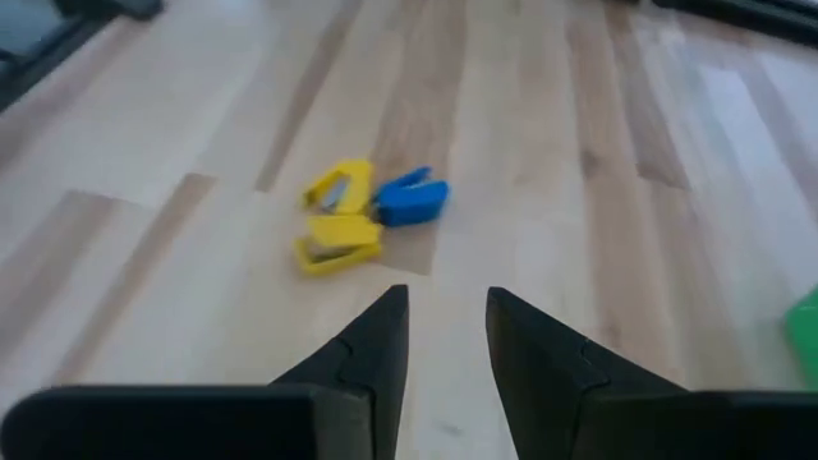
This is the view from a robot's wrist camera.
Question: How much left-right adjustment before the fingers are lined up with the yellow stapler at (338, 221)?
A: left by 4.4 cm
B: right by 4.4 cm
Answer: A

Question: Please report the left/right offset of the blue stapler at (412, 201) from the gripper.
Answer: Left by 1.0 cm

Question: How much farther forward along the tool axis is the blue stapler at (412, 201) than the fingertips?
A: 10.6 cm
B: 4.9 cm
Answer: A

